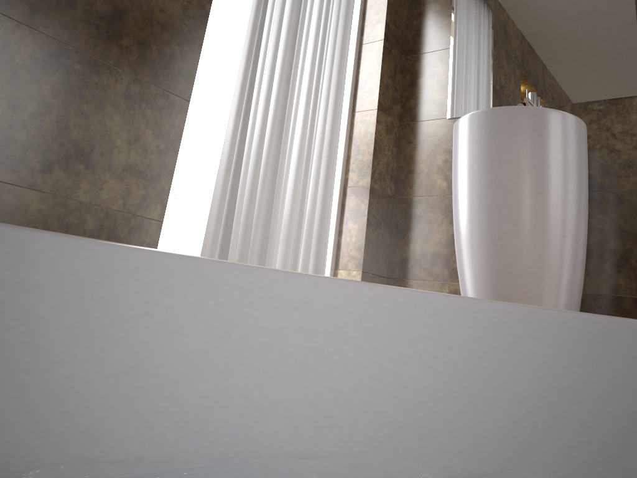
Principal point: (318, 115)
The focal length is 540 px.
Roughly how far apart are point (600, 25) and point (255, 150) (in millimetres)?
1472

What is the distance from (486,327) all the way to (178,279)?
0.27m

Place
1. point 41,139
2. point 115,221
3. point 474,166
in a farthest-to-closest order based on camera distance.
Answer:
point 474,166, point 115,221, point 41,139

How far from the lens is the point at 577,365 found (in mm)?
456

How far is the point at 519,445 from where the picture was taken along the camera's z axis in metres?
0.40

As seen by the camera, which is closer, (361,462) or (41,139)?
(361,462)

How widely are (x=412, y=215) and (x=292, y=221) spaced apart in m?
0.76

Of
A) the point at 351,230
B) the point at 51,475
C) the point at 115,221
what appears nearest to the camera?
the point at 51,475

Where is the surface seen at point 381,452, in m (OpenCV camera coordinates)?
(0.04, 0.23, 0.37)

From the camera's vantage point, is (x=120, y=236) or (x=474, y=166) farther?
(x=474, y=166)

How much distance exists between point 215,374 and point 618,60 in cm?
212

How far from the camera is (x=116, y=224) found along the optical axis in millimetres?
1363

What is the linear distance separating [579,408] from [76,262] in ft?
1.32

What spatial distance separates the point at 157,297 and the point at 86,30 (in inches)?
44.5

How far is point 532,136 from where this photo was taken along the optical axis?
174cm

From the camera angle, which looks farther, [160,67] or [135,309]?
[160,67]

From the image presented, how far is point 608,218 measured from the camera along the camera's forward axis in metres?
1.90

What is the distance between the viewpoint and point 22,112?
121 centimetres

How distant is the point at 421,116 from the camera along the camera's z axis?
2522 mm

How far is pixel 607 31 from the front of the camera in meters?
2.12

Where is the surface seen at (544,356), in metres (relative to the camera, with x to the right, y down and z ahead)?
(0.19, 0.21, 0.46)

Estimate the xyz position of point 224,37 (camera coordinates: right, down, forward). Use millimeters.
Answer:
(-540, -444, 3078)

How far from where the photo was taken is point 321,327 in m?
0.43
